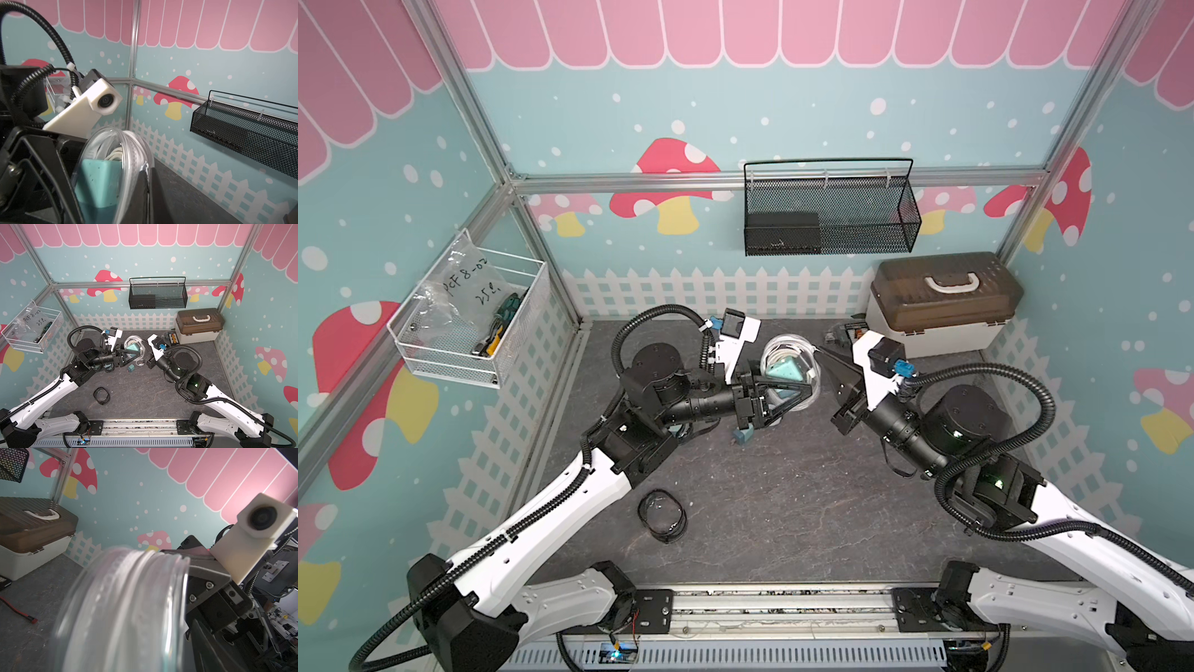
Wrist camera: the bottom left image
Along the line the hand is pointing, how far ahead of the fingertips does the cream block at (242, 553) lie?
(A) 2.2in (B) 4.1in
A
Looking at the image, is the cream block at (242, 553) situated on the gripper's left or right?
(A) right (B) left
A
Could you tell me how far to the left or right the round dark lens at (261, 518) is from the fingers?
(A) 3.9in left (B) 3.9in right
B
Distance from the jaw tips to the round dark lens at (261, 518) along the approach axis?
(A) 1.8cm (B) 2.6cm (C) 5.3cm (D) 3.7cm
C
